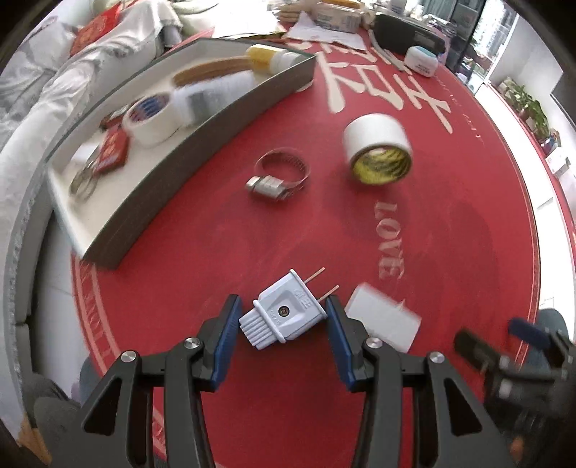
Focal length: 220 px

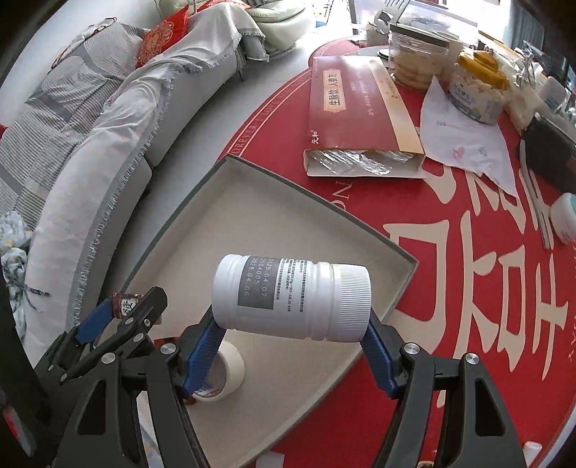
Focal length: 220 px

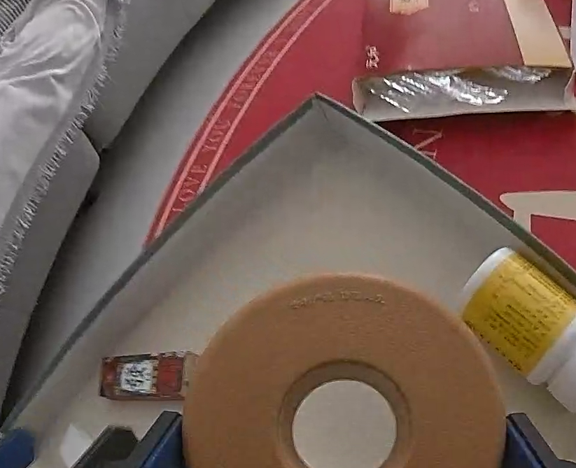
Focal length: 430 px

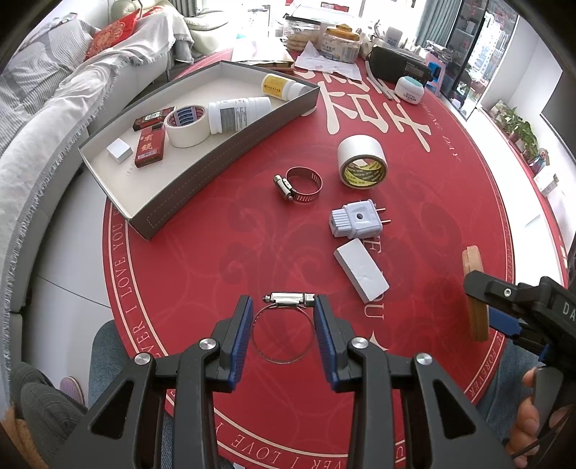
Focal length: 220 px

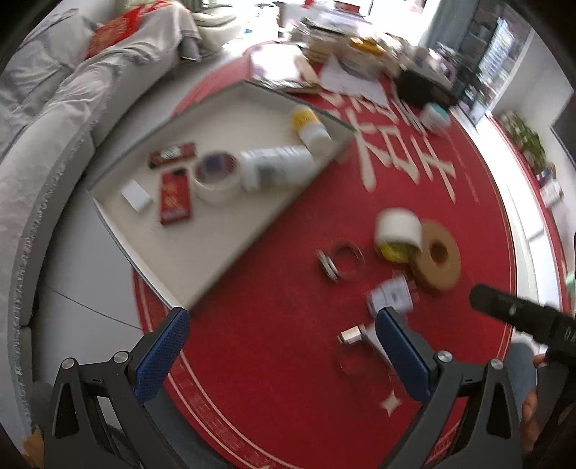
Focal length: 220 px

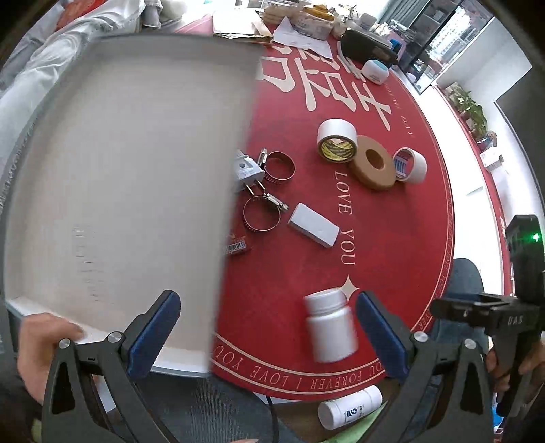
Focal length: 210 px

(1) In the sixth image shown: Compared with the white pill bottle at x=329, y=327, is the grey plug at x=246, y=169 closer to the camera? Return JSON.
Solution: {"answer": false}
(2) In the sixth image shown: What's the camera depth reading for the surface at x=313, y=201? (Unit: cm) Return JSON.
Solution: {"answer_cm": 22.2}
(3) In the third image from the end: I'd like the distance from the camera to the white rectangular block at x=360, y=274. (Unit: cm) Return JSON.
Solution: {"answer_cm": 16.5}
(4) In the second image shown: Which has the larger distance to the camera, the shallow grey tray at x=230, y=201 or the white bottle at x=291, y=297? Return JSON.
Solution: {"answer": "shallow grey tray"}
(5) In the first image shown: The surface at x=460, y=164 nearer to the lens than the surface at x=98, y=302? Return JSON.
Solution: {"answer": false}
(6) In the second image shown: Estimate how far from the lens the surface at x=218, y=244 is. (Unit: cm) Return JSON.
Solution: {"answer_cm": 21.5}
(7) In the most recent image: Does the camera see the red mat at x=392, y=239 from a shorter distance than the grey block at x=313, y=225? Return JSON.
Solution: {"answer": false}
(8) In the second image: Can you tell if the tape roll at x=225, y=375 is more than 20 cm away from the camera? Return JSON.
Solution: {"answer": false}
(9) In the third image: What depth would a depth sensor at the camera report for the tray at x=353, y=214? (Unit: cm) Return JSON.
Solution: {"answer_cm": 21.7}
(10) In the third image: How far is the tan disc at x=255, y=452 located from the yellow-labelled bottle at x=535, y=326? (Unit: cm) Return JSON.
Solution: {"answer_cm": 10.0}
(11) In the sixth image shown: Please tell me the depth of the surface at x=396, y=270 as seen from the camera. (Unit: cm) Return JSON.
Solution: {"answer_cm": 22.6}
